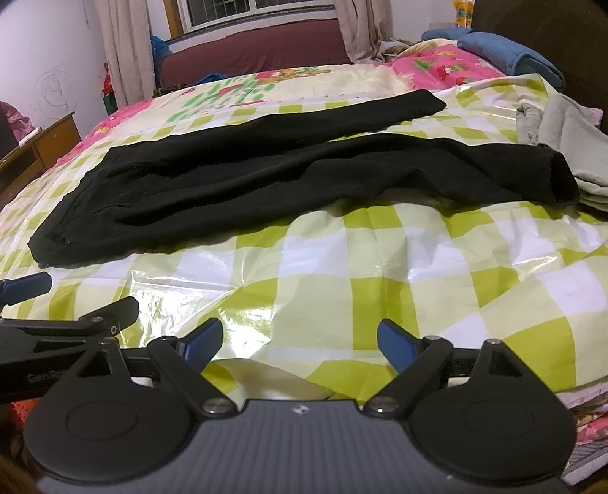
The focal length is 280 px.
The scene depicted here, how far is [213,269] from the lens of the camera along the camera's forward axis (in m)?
0.244

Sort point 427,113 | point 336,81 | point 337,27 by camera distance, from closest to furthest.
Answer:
point 427,113 → point 336,81 → point 337,27

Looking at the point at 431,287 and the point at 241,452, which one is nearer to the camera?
the point at 241,452

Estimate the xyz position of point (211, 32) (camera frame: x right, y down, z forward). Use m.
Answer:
(-0.718, -1.814, 1.713)

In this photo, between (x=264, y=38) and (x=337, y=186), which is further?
(x=264, y=38)

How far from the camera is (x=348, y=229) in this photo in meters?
0.244

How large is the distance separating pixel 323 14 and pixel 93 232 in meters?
2.247

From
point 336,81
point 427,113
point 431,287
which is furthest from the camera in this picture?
point 336,81

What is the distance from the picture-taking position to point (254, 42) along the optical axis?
1695 millimetres

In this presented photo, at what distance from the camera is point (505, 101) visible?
0.443 meters

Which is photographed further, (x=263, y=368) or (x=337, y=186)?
(x=337, y=186)

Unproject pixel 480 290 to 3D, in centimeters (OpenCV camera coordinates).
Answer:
(14.7, 3.0, 19.3)

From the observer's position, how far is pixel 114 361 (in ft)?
0.220

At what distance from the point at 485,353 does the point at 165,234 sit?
28.5 centimetres

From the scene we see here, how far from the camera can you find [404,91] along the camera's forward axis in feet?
2.066

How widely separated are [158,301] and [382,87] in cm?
75.4

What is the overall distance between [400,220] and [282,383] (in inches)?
6.88

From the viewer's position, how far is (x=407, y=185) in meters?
0.269

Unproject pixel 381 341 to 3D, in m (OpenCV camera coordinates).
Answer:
(0.040, 0.043, 0.130)

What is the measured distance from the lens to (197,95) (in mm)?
943

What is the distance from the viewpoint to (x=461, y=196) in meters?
0.263

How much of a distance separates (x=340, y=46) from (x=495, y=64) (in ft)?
5.074

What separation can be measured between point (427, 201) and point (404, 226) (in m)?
0.064
